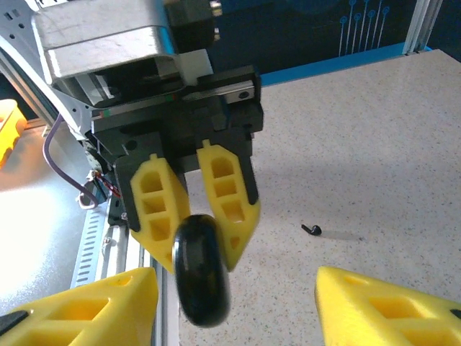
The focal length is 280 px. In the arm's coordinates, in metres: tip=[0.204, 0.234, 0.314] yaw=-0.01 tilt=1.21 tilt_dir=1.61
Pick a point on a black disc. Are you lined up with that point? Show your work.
Black disc: at (202, 270)
Going straight down, the gripper lands: below the picture
Error right in the picture ~ -0.014 m
Error up in the picture ~ 0.009 m
Picture right, in the arm's axes = (cos(yaw), sin(yaw)) = (cos(-0.01), sin(-0.01)) = (1.000, -0.010)
Picture up, in the arm's axes = (-sin(yaw), cos(yaw)) = (0.010, 1.000)
Move = error right * picture right + error up * picture up = -0.014 * (1.000, -0.010) + 0.009 * (0.010, 1.000) = (-0.014, 0.009) m
Target = tip + move = (0.204, 0.234) + (-0.014, 0.009) = (0.190, 0.243) m
Length of the move = sqrt((-0.014)**2 + 0.009**2) = 0.017 m
Lined up (within 0.02 m)? 0.017 < 0.02, so yes
